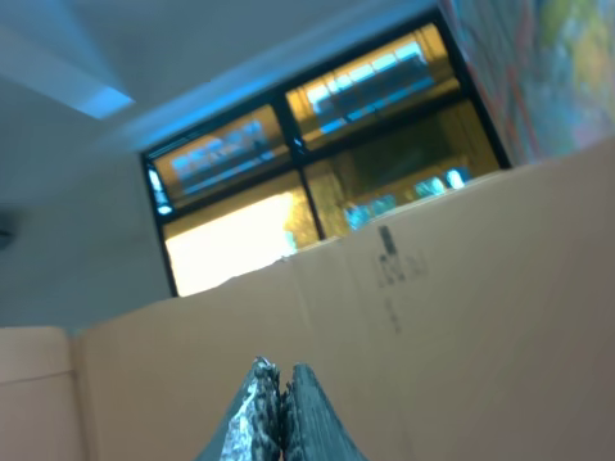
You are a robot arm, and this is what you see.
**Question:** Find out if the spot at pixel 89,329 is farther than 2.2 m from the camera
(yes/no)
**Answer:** no

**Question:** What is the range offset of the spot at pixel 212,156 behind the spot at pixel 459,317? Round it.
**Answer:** 2.6 m

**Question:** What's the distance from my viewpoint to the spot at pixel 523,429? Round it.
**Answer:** 0.8 m

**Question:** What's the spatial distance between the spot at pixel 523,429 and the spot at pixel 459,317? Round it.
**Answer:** 0.2 m

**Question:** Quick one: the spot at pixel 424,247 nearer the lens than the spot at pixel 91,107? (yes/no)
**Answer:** yes

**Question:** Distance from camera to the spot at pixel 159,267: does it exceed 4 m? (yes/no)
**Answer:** no

